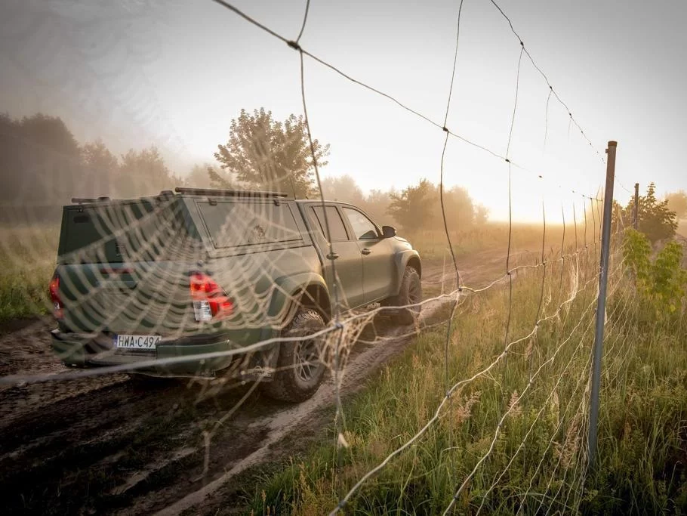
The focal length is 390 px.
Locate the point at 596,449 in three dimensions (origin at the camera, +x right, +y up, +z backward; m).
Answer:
(1.56, -1.18, -2.42)

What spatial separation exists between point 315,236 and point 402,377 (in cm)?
165

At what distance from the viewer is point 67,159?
34750 mm

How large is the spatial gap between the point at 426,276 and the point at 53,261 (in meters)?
9.55

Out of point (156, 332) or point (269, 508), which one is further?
point (156, 332)

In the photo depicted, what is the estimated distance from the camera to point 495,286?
846 cm

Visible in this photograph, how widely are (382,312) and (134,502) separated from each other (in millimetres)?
4810

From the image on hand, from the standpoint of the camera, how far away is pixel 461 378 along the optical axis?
3283 mm

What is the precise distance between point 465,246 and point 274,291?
16.5 m

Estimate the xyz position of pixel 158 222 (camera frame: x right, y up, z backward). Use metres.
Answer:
(-1.41, 0.27, -2.99)

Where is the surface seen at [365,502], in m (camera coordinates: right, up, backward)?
(0.12, -1.27, -2.04)

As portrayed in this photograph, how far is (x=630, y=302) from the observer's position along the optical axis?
5309 millimetres

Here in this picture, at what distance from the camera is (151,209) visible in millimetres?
3021

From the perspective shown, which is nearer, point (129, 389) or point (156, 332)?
point (156, 332)

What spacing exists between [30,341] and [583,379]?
6725 millimetres

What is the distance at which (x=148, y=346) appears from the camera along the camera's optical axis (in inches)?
116

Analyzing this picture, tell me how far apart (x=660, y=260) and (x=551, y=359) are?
10.0 feet

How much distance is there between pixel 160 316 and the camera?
9.61 feet

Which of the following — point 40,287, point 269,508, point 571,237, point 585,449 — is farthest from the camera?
point 571,237

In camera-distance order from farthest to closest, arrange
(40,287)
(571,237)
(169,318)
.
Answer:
(571,237) → (40,287) → (169,318)

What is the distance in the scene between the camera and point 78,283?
10.2 feet

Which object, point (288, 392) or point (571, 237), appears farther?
point (571, 237)

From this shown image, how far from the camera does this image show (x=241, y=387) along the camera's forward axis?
3.90m
